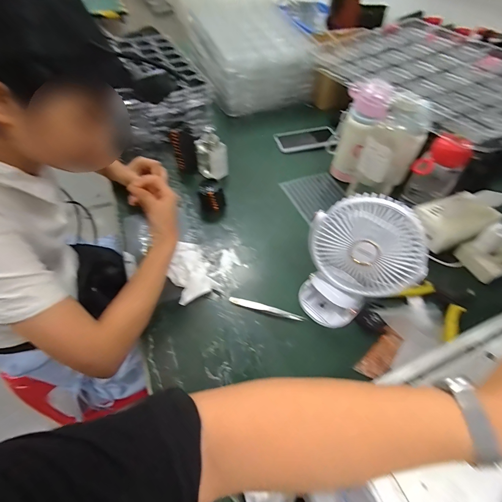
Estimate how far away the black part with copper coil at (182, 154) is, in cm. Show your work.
Edge pixels: (178, 128), (192, 174)
True size across the view ≈ 11.5 cm
Apparent size = √((192 − 178)² + (174 − 128)²) = 48 px
Focal length ≈ 290 px
Distance = focal length × true size ÷ apparent size = 290 × 11.5 ÷ 48 = 69.5 cm
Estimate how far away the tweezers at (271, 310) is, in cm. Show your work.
Edge pixels: (228, 299), (304, 320)
True size across the view ≈ 13.3 cm
Apparent size = √((304 − 228)² + (320 − 299)²) = 79 px
Distance = focal length × true size ÷ apparent size = 290 × 13.3 ÷ 79 = 48.8 cm
